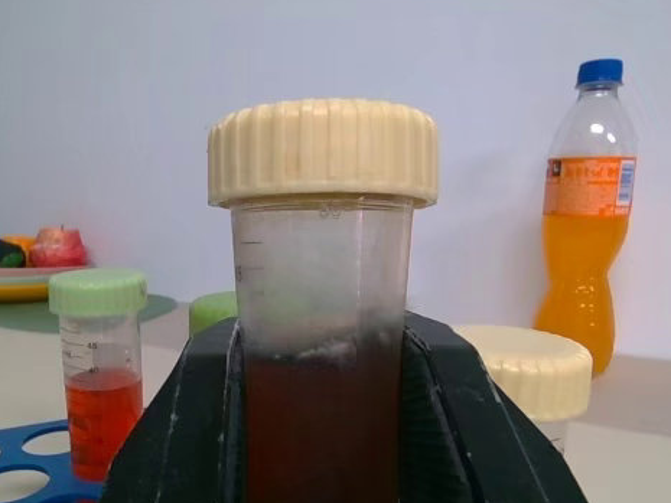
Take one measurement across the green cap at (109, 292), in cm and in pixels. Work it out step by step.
Physical span ≈ 3.3 cm
Edges: (49, 292), (146, 292)
Apparent span = 146 − 49 = 97 px
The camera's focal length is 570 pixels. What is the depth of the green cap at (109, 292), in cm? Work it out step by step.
Distance from the camera = focal length × physical span ÷ apparent span = 570 × 3.3 ÷ 97 = 19.4 cm
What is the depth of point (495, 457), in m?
0.06
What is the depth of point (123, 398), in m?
0.21
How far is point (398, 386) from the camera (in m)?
0.08
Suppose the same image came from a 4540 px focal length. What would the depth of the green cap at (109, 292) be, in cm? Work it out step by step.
Distance from the camera = focal length × physical span ÷ apparent span = 4540 × 3.3 ÷ 97 = 154.5 cm
